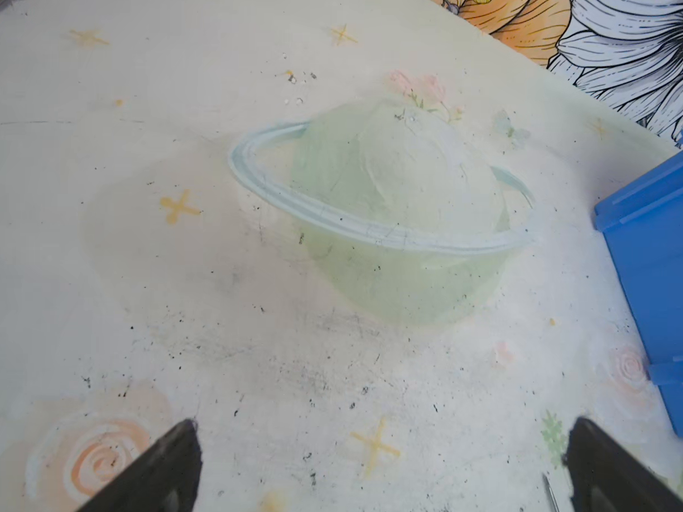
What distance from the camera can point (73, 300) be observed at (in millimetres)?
221

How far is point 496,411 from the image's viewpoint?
0.851 feet

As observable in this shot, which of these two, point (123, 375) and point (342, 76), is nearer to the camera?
point (123, 375)

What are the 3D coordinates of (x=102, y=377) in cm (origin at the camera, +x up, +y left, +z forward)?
(-5.7, 11.9, 21.3)

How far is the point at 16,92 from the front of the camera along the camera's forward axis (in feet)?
0.824

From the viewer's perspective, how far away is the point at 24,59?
0.259m

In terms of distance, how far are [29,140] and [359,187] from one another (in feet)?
0.670

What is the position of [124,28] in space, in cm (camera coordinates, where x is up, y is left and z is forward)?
(15.6, 15.5, 28.6)

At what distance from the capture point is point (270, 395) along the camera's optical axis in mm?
228

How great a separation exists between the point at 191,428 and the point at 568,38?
20.59 inches

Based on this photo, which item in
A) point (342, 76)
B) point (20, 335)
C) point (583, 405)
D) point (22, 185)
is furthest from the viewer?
point (342, 76)

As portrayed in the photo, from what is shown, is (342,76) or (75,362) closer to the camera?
(75,362)

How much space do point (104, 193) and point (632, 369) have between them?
1.373 ft

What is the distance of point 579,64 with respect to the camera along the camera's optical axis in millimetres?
429

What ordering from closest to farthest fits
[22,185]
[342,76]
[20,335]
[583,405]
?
[20,335] < [22,185] < [583,405] < [342,76]

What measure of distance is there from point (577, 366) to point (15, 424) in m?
0.353

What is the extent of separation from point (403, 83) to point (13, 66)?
0.281 metres

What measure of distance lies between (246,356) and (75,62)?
0.712 feet

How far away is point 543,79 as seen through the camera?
0.415m

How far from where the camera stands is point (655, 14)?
0.356 meters

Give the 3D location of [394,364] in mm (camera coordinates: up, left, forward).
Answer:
(-67, -37, 253)

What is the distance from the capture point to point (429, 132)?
0.335 m
